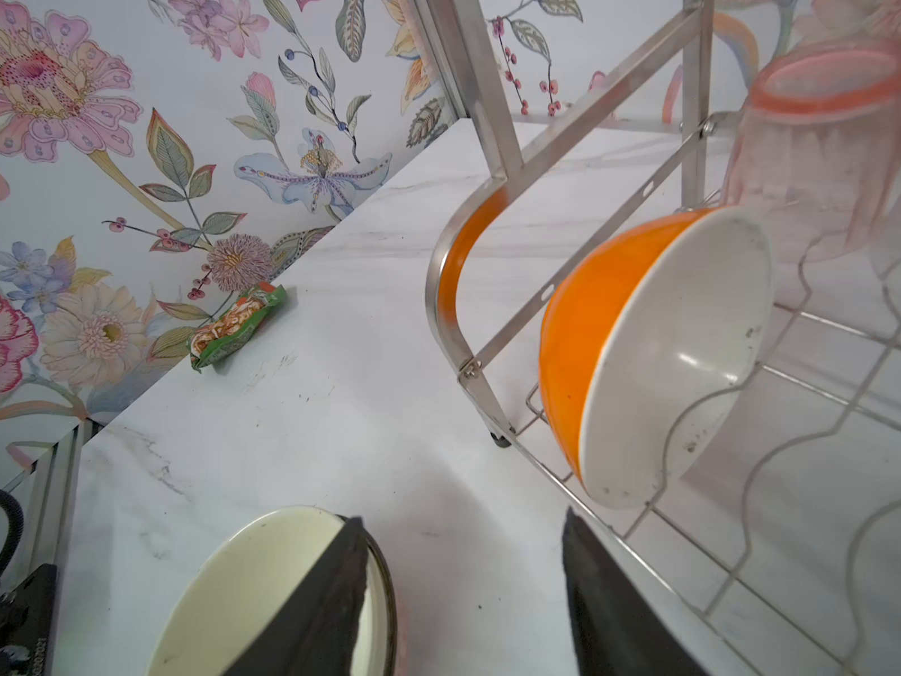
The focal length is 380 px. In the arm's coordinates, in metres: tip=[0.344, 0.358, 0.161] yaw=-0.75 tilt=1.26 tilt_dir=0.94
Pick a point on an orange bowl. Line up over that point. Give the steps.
Orange bowl: pixel (611, 350)
Going straight down, the gripper lands at: (561, 626)
Gap right in the picture ≈ 0.050 m
Gap up in the picture ≈ 0.043 m
Picture right, in the arm's axes = (cos(yaw), sin(yaw)) = (cos(-0.75), sin(-0.75)) = (0.732, -0.682)
Picture up, in the arm's axes = (-sin(yaw), cos(yaw)) = (0.682, 0.732)
Move = gap right × picture right + gap up × picture up = 0.050 × (0.732, -0.682) + 0.043 × (0.682, 0.732) = (0.066, -0.003) m
Goal = tip + move = (0.344, 0.358) + (0.066, -0.003) = (0.410, 0.355) m
Length of the move = √(0.066² + (-0.003)²) = 0.066 m
Lined up already (within 0.02 m)? 0.066 ≥ 0.02, so no
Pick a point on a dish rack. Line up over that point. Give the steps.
Dish rack: pixel (889, 609)
Going straight down, the gripper lands at: (561, 626)
Gap right in the picture ≈ 0.135 m
Gap up in the picture ≈ -0.003 m
Picture right, in the arm's axes = (cos(yaw), sin(yaw)) = (cos(-0.75), sin(-0.75)) = (0.732, -0.682)
Picture up, in the arm's axes = (-sin(yaw), cos(yaw)) = (0.682, 0.732)
Move = gap right × picture right + gap up × picture up = 0.135 × (0.732, -0.682) + (-0.003) × (0.682, 0.732) = (0.097, -0.094) m
Goal = tip + move = (0.344, 0.358) + (0.097, -0.094) = (0.441, 0.264) m
Length of the move = √(0.097² + (-0.094)²) = 0.135 m
Lined up already (within 0.02 m)? 0.135 ≥ 0.02, so no
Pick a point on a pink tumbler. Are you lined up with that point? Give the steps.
Pink tumbler: pixel (821, 132)
Going straight down, the gripper lands at: (561, 626)
Gap right in the picture ≈ 0.165 m
Gap up in the picture ≈ 0.139 m
Picture right, in the arm's axes = (cos(yaw), sin(yaw)) = (cos(-0.75), sin(-0.75)) = (0.732, -0.682)
Picture up, in the arm's axes = (-sin(yaw), cos(yaw)) = (0.682, 0.732)
Move = gap right × picture right + gap up × picture up = 0.165 × (0.732, -0.682) + 0.139 × (0.682, 0.732) = (0.216, -0.011) m
Goal = tip + move = (0.344, 0.358) + (0.216, -0.011) = (0.560, 0.347) m
Length of the move = √(0.216² + (-0.011)²) = 0.216 m
Lined up (within 0.02 m)? 0.216 ≥ 0.02, so no
